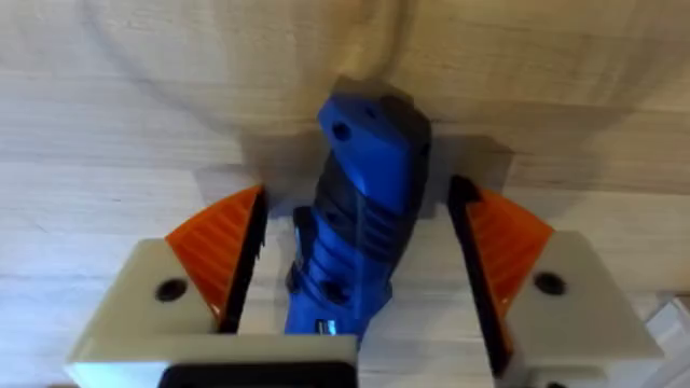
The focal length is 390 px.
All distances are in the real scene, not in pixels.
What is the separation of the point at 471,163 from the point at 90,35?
0.598ft

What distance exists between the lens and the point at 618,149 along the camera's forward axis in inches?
7.99

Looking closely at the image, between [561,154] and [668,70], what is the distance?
2.23 inches

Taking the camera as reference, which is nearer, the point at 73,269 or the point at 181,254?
the point at 181,254

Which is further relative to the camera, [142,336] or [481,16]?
[481,16]

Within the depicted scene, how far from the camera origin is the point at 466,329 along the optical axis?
0.28 metres

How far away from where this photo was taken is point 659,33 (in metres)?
0.17

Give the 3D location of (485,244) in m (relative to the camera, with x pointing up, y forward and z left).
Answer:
(-0.023, 0.160, -0.055)

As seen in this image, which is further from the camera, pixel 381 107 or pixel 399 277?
pixel 399 277

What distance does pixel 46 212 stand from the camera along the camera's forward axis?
0.21 meters

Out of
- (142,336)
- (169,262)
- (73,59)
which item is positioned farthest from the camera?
(73,59)

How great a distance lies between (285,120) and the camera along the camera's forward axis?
0.19 metres

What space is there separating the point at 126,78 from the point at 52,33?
0.03 m

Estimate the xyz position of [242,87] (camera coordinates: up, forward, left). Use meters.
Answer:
(0.046, 0.178, 0.049)

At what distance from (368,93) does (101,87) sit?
11.9 cm

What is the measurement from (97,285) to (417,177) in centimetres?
21.1

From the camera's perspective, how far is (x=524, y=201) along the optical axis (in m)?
0.22

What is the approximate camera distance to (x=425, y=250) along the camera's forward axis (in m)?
0.24

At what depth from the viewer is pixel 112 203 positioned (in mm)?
212

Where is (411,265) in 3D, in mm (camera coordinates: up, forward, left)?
(-48, 246, -38)

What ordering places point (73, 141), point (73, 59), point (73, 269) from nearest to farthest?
point (73, 59)
point (73, 141)
point (73, 269)

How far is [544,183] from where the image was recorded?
0.702 feet

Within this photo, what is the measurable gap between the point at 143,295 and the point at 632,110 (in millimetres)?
226
